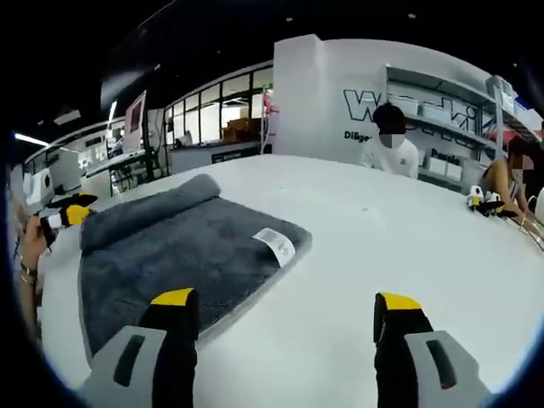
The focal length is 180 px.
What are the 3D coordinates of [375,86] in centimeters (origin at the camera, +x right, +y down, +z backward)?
(129.5, -173.7, -177.4)

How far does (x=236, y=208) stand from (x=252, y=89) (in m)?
4.018

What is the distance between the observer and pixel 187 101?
14.219ft

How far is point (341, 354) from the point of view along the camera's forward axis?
3.99 inches

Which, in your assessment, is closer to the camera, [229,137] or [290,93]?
[290,93]

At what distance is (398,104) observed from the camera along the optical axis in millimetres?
1533

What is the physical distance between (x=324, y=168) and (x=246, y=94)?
3.742 m

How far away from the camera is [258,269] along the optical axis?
7.44 inches

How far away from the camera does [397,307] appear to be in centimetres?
7.5

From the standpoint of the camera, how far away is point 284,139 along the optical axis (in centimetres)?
263.0

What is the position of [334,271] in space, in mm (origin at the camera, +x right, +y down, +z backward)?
(61, 68, -193)

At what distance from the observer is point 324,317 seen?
0.138m

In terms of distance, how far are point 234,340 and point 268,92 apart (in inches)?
121.05

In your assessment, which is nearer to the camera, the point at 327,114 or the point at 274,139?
the point at 327,114

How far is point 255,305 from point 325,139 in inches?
103.85

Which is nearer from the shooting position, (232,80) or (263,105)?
(263,105)

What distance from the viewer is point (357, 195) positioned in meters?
0.428

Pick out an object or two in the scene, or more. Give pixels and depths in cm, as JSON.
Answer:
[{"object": "white round table", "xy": [408, 247], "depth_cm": 22.5}, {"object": "white label", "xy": [278, 245], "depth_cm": 20.2}]
